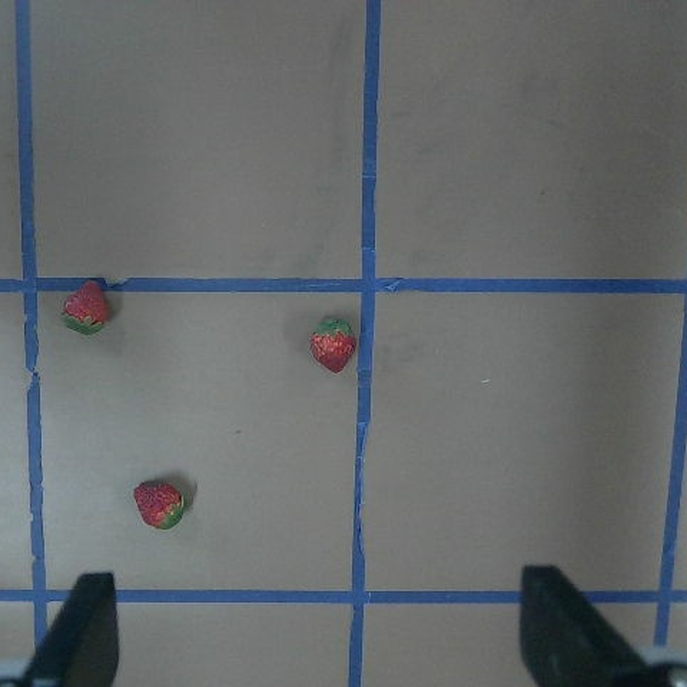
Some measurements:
[request] Distance between end-effector fingertips and the strawberry at pixel (334, 342)? A rough figure will do.
[reply] Approx. 0.30 metres
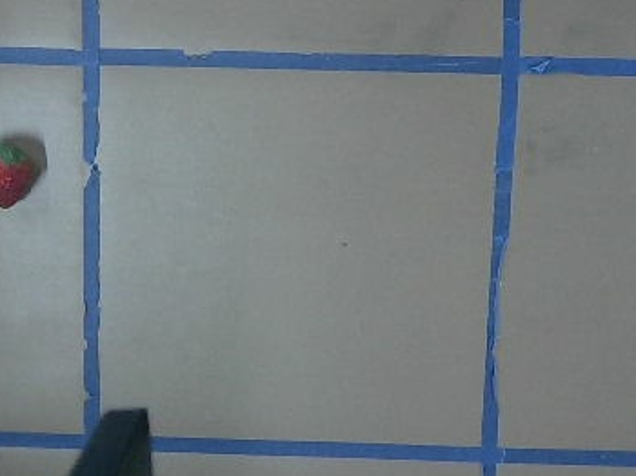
[request] Distance between end-effector fingertips and the strawberry at pixel (2, 177)? A rough figure will do.
[reply] Approx. 0.37 metres
